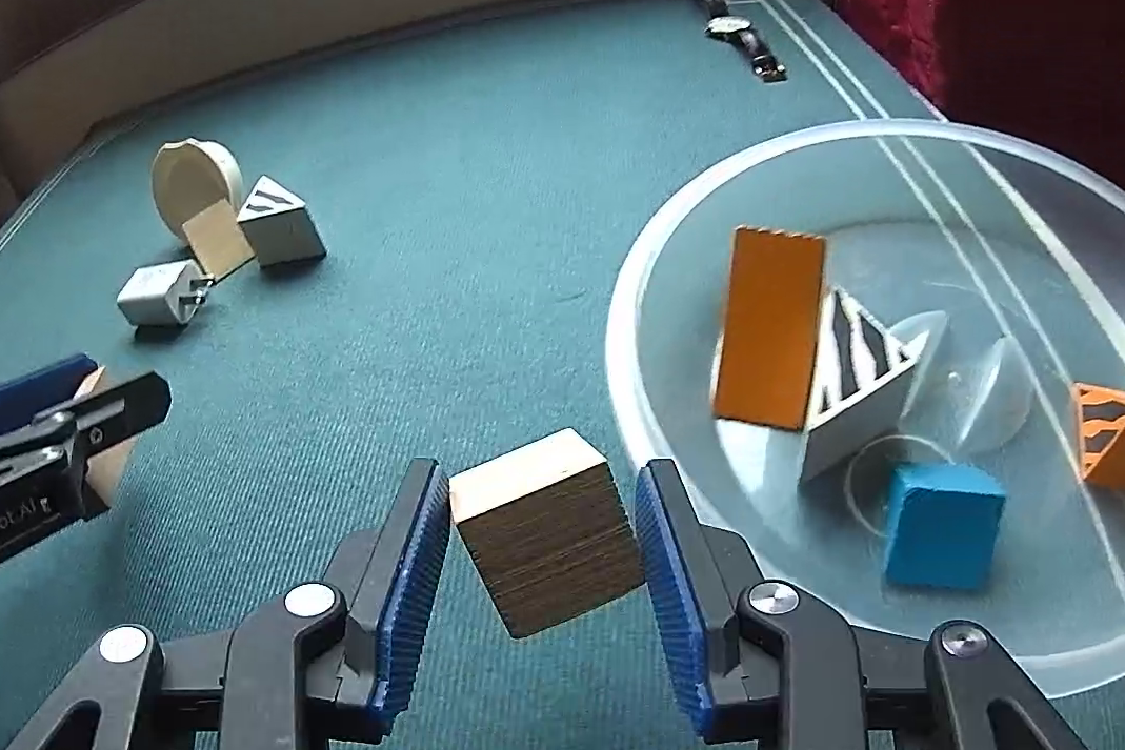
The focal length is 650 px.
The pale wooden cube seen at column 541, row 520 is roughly 28 mm across.
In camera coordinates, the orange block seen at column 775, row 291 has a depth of 190 mm.
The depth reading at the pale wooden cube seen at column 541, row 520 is 109 mm.
